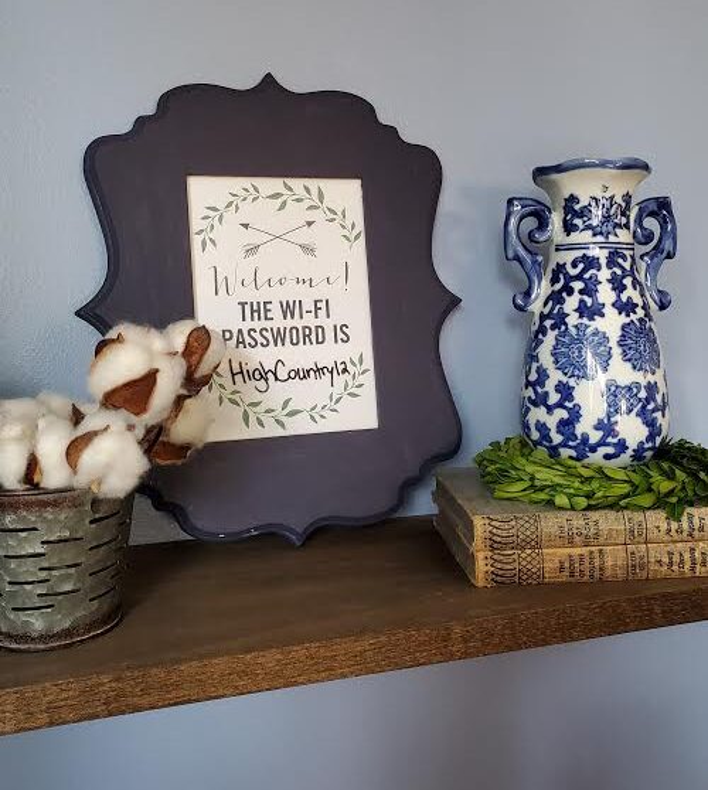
What's the actual width across the white printed sign (inches)? Format: JSON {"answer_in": 4.8}
What's the actual width across the dark brown wooden plaque (inches)? Format: JSON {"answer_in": 9.7}
What's the actual width across the blue and white ceramic vase (inches)? Format: JSON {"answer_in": 4.0}
What's the actual width across the vase handle at (521,249) (inches)? Format: JSON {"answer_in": 1.3}
